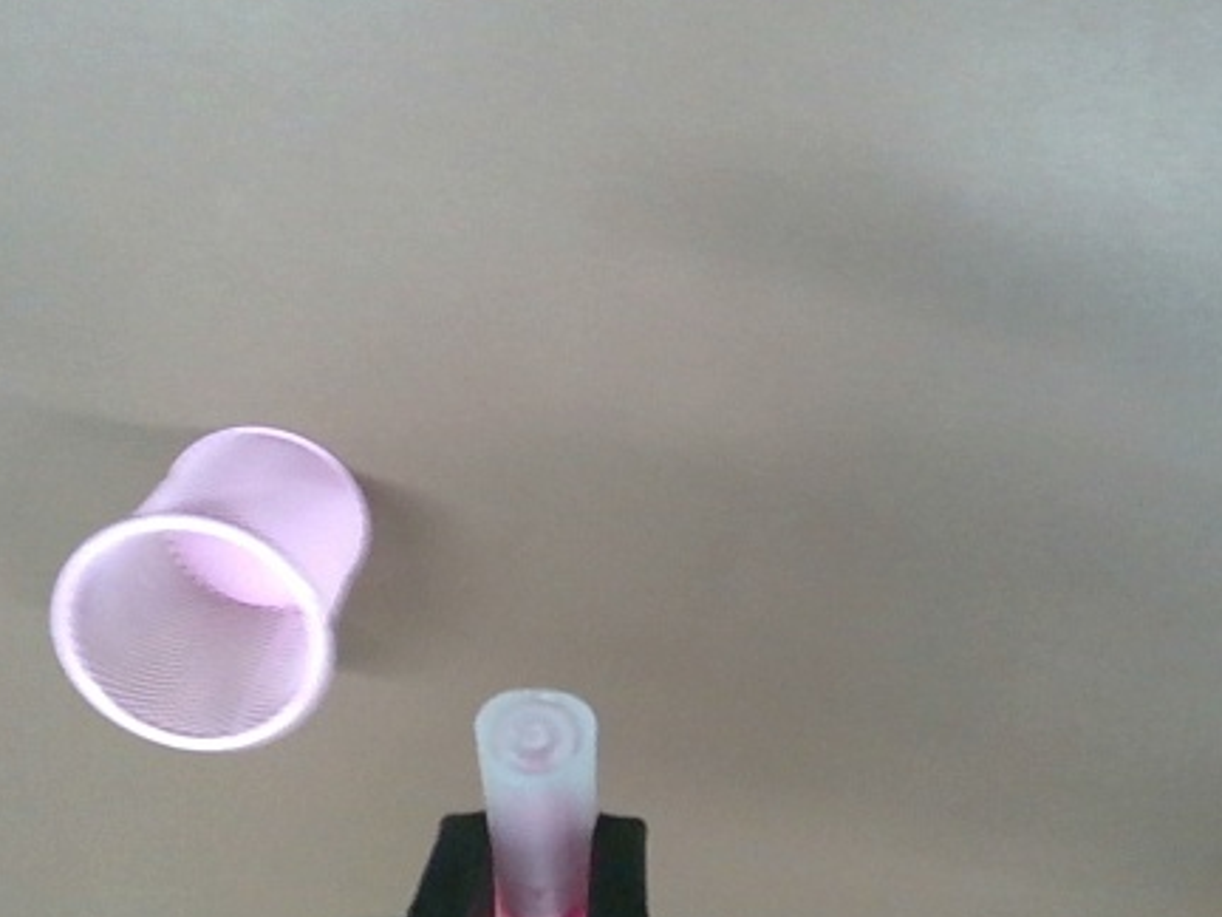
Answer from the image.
The real width of the pink cup is roughly 8.3 cm.
The estimate for the length of the pink cup is 12.4 cm.
Looking at the pink marker at column 533, row 734 and the pink cup, what sits nearer the lens is the pink marker.
The Euclidean distance from the pink marker at column 533, row 734 to the pink cup at column 193, row 612 measures 34.0 cm.
